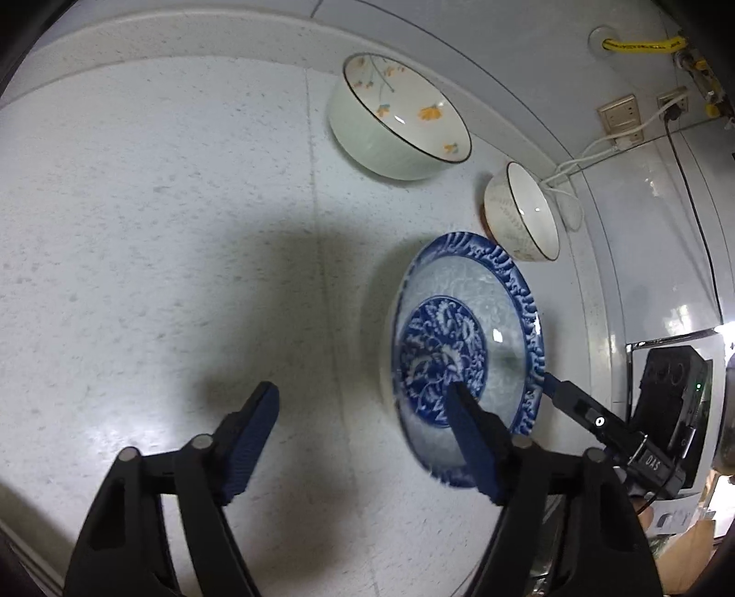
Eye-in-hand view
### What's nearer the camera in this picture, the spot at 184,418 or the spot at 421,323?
The spot at 184,418, I think.

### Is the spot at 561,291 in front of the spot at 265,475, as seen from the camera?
No.

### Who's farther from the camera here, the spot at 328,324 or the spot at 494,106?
That would be the spot at 494,106.

